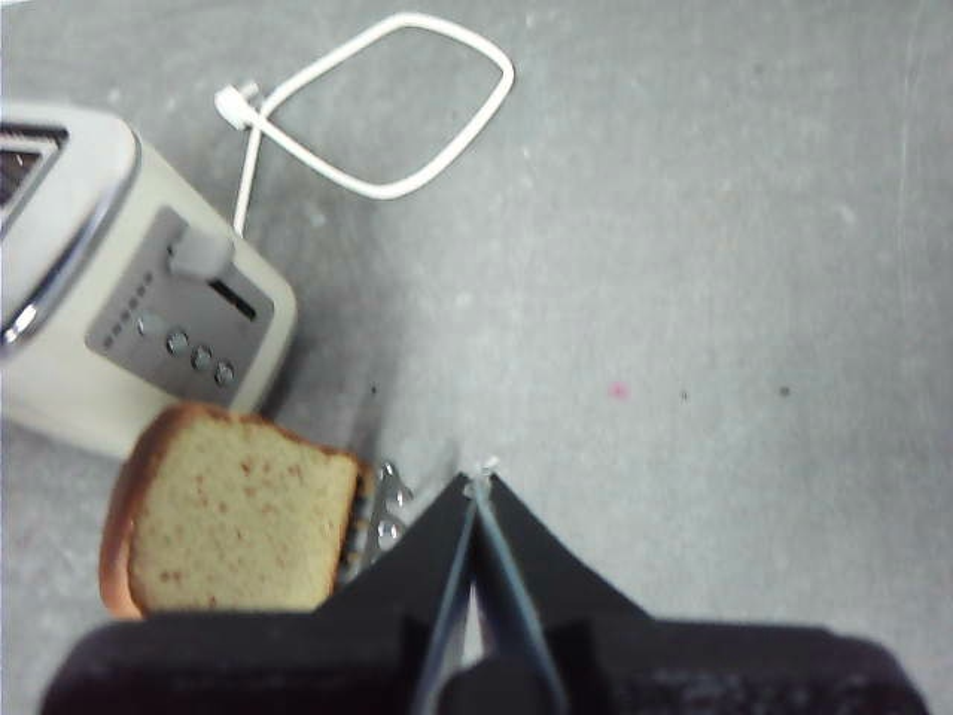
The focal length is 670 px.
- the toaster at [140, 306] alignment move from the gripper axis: left 171 millimeters / down 25 millimeters
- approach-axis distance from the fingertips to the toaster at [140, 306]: 204 millimeters
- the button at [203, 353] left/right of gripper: left
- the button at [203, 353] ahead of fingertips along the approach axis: 234 millimeters
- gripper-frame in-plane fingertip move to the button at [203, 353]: left 158 millimeters / down 62 millimeters
